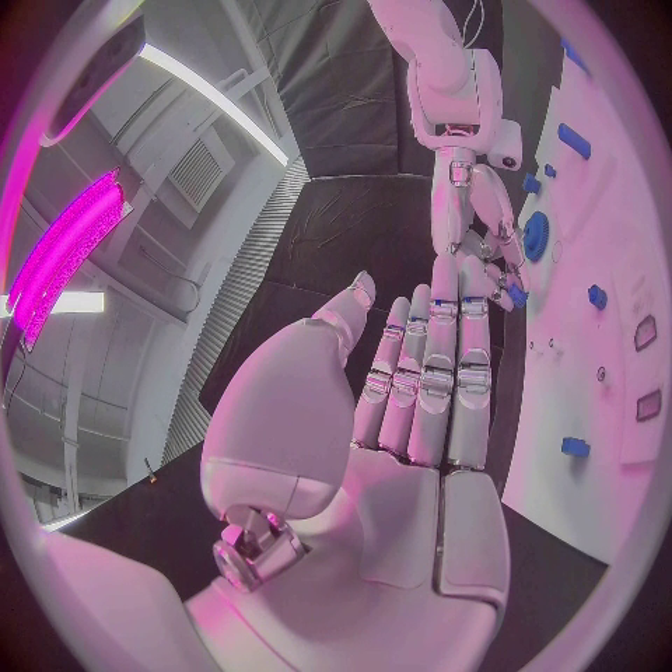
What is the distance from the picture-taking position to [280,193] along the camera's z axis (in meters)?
1.499

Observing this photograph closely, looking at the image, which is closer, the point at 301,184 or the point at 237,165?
the point at 301,184

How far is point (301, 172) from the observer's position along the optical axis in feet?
4.824

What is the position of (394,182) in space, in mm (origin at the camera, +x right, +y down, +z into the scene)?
(334, -746, 980)

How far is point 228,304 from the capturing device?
1.357m

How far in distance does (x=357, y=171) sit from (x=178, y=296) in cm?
201.7

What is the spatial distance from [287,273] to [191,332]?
123.5 centimetres

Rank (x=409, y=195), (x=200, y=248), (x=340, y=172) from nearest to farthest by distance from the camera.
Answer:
(x=409, y=195)
(x=340, y=172)
(x=200, y=248)

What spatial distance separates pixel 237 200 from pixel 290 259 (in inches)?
54.47

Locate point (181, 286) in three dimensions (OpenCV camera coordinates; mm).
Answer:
(-1732, -445, 1648)

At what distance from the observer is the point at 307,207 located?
116.8cm

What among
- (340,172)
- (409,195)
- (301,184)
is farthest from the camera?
(301,184)

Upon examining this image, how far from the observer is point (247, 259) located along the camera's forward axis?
1413mm

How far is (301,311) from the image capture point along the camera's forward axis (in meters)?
0.948

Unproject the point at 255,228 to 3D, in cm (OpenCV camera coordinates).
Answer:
(-74.0, -76.9, 149.7)

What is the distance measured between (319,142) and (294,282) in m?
0.818

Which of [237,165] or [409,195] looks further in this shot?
[237,165]

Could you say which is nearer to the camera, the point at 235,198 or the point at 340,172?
the point at 340,172

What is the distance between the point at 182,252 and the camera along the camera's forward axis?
1685 millimetres

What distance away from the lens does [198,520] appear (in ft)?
1.642

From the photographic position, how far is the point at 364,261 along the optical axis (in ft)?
2.915

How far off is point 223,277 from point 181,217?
96.8cm

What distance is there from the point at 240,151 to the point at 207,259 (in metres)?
1.288
